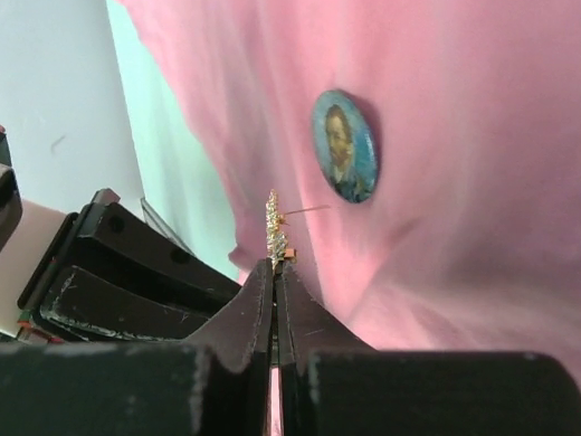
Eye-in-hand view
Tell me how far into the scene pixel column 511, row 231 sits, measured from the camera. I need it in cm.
Depth: 10.9 cm.
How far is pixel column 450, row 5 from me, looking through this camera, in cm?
Maybe 11.0 cm.
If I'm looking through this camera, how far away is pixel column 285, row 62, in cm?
Its depth is about 19.3 cm.
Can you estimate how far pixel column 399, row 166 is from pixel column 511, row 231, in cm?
Somewhere around 4.3 cm.
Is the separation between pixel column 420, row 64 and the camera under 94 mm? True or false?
False
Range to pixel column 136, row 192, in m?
Looks like 0.774 m.
